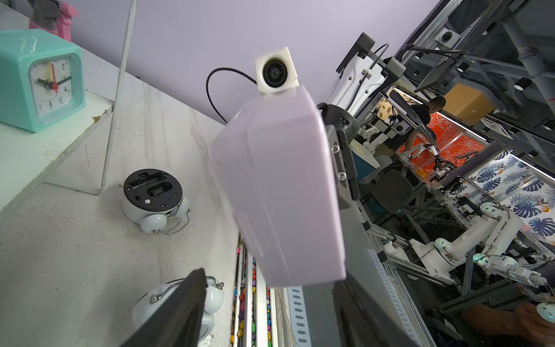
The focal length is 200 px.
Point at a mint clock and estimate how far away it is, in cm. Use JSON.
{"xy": [45, 71], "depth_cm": 15.6}
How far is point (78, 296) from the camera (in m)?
0.23
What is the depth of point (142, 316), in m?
0.19
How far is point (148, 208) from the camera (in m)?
0.30
